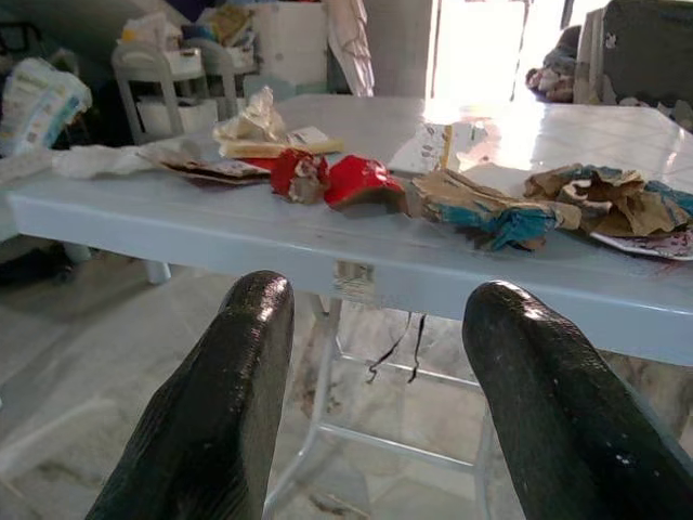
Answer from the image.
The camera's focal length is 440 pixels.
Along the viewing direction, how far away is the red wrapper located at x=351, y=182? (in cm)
Around 37.8 cm
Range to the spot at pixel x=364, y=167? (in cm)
Around 39.1 cm
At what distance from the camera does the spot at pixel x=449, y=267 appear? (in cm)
Around 30.4 cm
